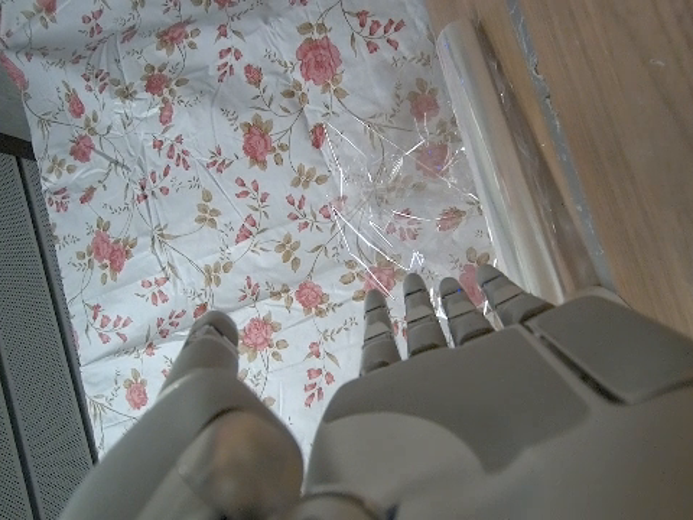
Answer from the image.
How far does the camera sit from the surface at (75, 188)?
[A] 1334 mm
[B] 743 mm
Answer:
[B] 743 mm
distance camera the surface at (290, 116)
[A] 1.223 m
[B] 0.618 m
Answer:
[B] 0.618 m
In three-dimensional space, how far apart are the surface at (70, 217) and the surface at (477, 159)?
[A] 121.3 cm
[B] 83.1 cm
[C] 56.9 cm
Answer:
[B] 83.1 cm
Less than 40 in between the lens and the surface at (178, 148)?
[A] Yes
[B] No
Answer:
[A] Yes
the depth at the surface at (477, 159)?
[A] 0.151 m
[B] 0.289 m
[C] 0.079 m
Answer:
[B] 0.289 m
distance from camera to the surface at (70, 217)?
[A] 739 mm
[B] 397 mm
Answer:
[A] 739 mm
